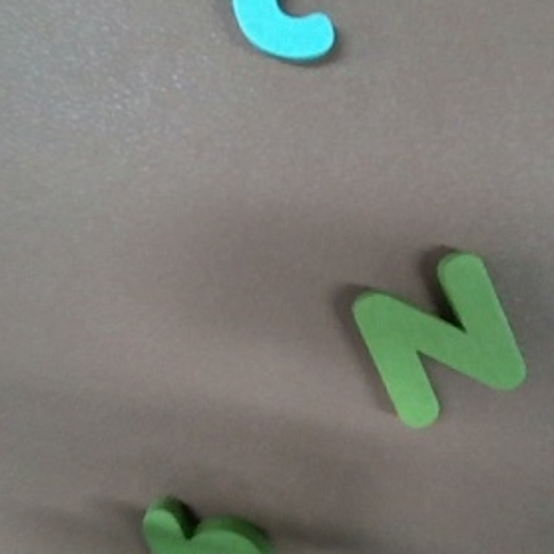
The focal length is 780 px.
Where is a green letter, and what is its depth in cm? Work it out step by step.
Position in the image: (401, 333)
Opposite edges: (377, 367), (503, 311)
Span in the image = sqrt((503 - 377)^2 + (367 - 311)^2) = 138 px
True span ≈ 2.9 cm
Distance = focal length * true span / span in the image = 780 * 2.9 / 138 = 16.4 cm
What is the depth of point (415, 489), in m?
0.180
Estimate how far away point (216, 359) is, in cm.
17.6
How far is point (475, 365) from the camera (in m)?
0.167
